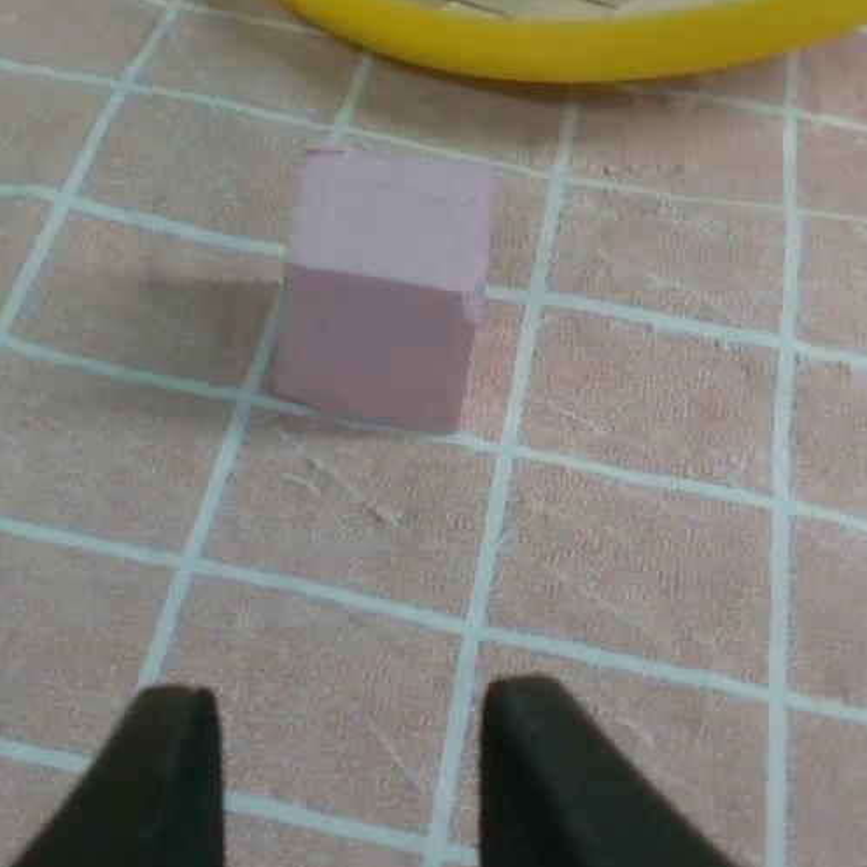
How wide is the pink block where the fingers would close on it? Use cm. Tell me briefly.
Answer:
Looks like 3.3 cm.
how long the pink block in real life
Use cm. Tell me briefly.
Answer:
About 4.7 cm, I think.
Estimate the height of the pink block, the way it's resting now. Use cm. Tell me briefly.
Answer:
It's 3.5 cm tall.
